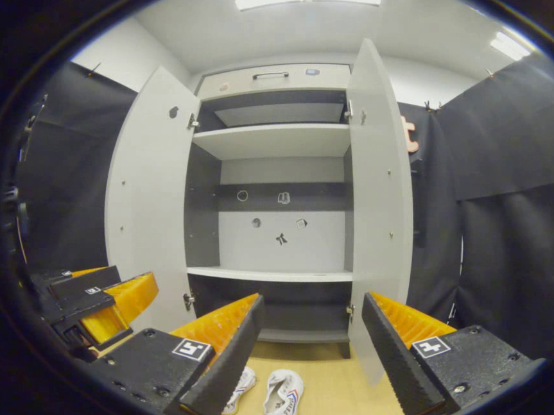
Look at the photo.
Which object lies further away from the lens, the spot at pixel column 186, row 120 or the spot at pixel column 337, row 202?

the spot at pixel column 337, row 202

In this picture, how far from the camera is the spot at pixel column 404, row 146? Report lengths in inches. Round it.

9 inches

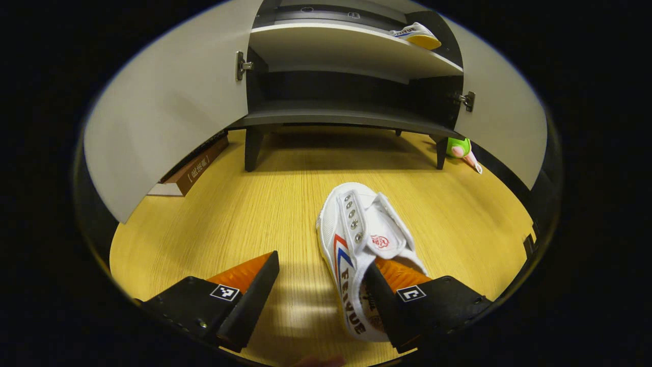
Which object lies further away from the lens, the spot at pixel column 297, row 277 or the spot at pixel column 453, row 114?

the spot at pixel column 453, row 114

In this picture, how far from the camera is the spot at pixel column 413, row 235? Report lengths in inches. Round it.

7 inches

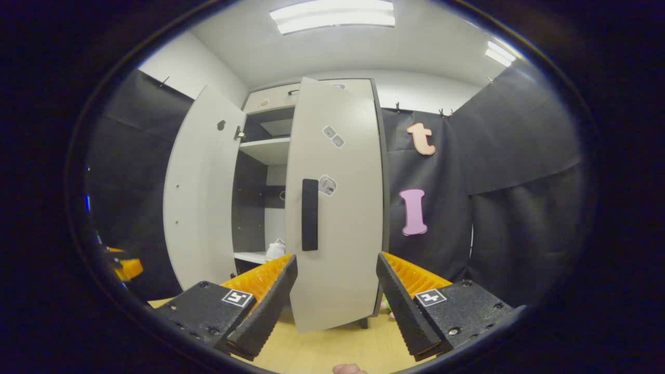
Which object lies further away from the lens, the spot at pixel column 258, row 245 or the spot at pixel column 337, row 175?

the spot at pixel column 258, row 245

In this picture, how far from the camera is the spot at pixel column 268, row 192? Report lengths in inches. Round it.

30 inches

